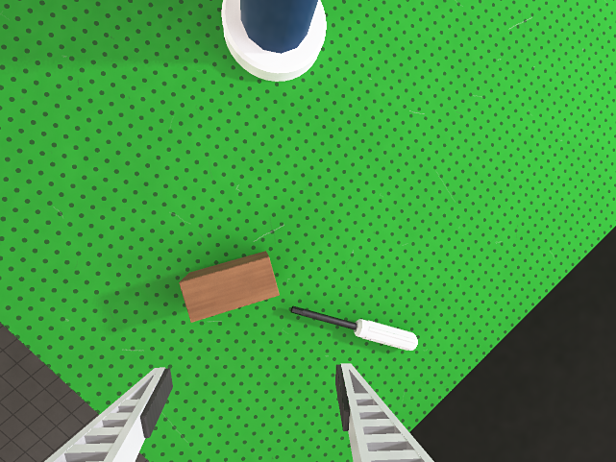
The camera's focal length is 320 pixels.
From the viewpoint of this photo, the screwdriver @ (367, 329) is 11.8 inches away.
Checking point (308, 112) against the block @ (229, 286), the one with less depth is the block @ (229, 286).
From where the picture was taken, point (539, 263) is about 13.9 inches away.
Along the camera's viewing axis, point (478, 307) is 13.4 inches out.
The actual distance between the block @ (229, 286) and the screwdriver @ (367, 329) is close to 5.4 inches.
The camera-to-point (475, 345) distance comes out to 13.5 inches.
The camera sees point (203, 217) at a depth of 11.2 inches.
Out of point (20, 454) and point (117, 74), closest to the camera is point (117, 74).
